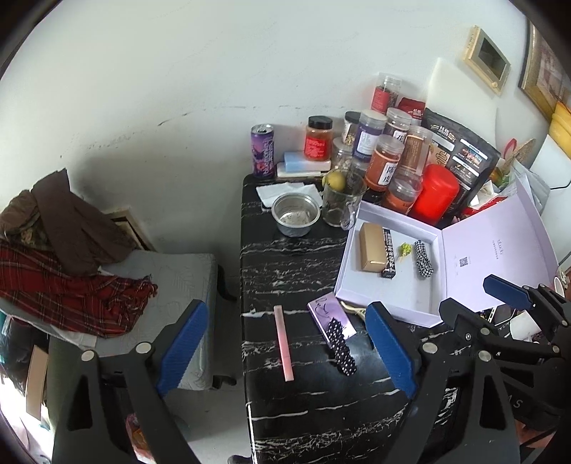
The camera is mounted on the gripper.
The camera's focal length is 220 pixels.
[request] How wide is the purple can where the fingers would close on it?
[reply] about 0.054 m
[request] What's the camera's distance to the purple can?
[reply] about 0.468 m
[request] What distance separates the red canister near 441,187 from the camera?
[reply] about 0.396 m
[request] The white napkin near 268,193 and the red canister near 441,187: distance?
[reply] about 0.418 m
